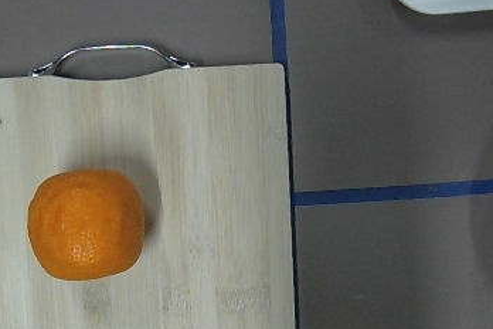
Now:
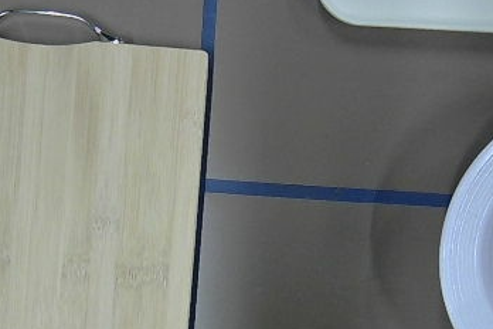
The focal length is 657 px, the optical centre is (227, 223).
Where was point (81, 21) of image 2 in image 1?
[149, 51]
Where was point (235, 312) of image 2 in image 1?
[340, 323]
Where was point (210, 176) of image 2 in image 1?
[298, 189]
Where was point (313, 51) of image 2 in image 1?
[391, 47]
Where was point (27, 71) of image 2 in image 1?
[102, 109]
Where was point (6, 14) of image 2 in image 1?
[72, 54]
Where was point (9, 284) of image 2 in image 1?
[112, 324]
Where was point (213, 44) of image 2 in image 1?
[285, 55]
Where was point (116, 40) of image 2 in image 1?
[188, 64]
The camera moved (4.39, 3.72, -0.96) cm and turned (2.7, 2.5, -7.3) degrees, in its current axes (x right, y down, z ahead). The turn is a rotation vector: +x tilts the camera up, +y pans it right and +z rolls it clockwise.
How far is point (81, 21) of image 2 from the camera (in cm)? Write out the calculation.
In image 1: (149, 51)
Lens distortion: small
Without the rotation = (149, 51) rotated by (-2.7, -2.5, 7.3) degrees = (141, 73)
Disparity in x = 141 - 81 = 60 px
Pixels from centre = 141 - 227 = -86 px
Depth = (focal length * move right - pixels from centre * move ahead) / disparity = (657 * 4.39 - (-86) * (-0.96)) / 60 = (2884.23 - 82.56) / 60 = 2801.67 / 60 = 46.7 cm
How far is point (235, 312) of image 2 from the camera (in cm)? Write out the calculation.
In image 1: (340, 323)
Lens distortion: small
Without the rotation = (340, 323) rotated by (-2.7, -2.5, 7.3) degrees = (296, 366)
Disparity in x = 296 - 235 = 61 px
Pixels from centre = 296 - 227 = 69 px
Depth = (focal length * move right - pixels from centre * move ahead) / disparity = (657 * 4.39 - 69 * (-0.96)) / 61 = (2884.23 - (-66.24)) / 61 = 2950.47 / 61 = 48.4 cm
